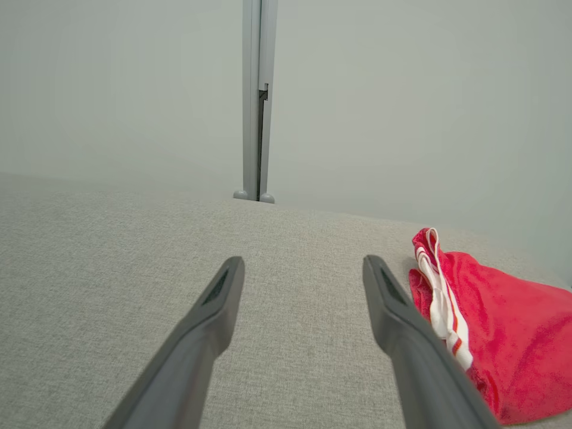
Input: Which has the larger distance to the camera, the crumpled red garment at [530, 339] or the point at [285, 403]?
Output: the crumpled red garment at [530, 339]
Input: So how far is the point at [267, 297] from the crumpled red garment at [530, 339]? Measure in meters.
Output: roughly 0.208 m
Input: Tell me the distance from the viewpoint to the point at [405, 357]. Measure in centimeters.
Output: roughly 6.7 cm
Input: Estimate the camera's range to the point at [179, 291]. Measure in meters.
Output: roughly 0.250 m
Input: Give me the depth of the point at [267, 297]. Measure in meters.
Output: roughly 0.254 m
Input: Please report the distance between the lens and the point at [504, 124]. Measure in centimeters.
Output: roughly 65.5 cm
